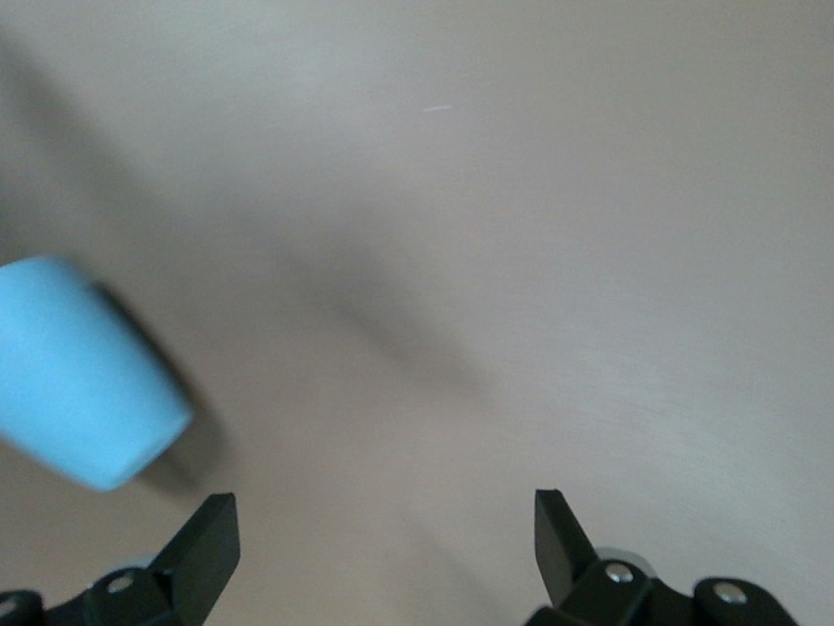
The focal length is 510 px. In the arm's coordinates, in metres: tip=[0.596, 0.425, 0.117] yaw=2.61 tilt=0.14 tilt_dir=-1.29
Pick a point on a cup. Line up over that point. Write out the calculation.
Cup: pixel (94, 407)
Going straight down, the gripper lands at: (419, 419)
Error right in the image ≈ -0.152 m
Error up in the image ≈ 0.016 m
Image right, in the arm's axes = (cos(yaw), sin(yaw)) = (cos(2.61), sin(2.61)) = (-0.862, 0.507)
Image up, in the arm's axes = (-sin(yaw), cos(yaw)) = (-0.507, -0.862)
Move = error right × image right + error up × image up = -0.152 × (-0.862, 0.507) + 0.016 × (-0.507, -0.862) = (0.123, -0.091) m
Target = tip + move = (0.596, 0.425) + (0.123, -0.091) = (0.719, 0.334) m
Distance to move = √(0.123² + (-0.091)²) = 0.153 m
Lined up before moving (within 0.02 m)? 0.153 ≥ 0.02, so no
